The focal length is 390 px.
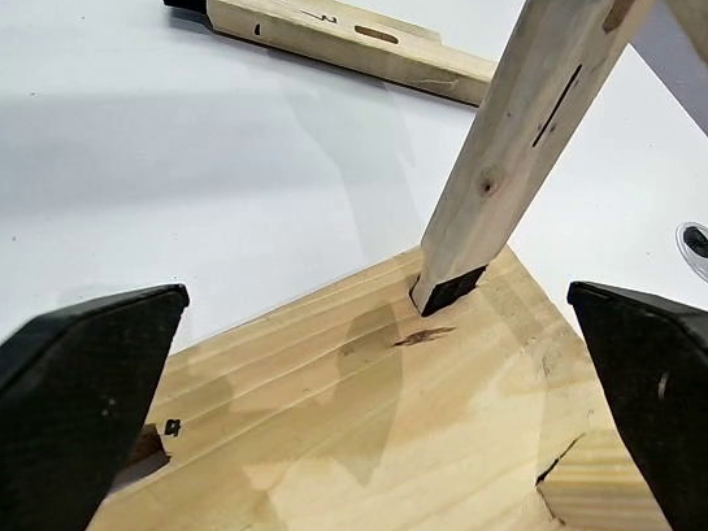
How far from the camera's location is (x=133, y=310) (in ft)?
0.264

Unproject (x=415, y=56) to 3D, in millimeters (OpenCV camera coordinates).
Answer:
(41, -141, 269)

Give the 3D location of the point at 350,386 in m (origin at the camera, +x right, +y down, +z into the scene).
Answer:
(-0.001, 0.050, 0.162)

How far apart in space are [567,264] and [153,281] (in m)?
0.231

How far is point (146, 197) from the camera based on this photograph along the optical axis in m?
0.192

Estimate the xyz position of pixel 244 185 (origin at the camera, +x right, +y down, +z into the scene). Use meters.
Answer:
(-0.057, -0.042, 0.210)

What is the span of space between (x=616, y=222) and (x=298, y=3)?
10.47 inches

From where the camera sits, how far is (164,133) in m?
0.213

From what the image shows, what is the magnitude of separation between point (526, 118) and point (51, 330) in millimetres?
124

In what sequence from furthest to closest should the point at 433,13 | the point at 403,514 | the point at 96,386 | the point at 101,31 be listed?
the point at 433,13, the point at 101,31, the point at 403,514, the point at 96,386

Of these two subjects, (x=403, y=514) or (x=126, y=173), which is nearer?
(x=403, y=514)

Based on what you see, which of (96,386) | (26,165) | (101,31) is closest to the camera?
(96,386)

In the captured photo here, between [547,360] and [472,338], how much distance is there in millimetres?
39

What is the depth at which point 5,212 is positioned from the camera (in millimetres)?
172

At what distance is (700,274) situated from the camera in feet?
0.900

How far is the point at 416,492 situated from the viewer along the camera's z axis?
146 millimetres

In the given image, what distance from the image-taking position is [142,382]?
0.083 metres

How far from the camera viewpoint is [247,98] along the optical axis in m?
0.240

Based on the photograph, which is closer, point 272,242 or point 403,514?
point 403,514

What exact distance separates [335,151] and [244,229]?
78 millimetres

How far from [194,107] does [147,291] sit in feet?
0.565

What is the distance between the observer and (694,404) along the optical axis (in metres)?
0.059

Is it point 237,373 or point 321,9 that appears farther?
point 321,9
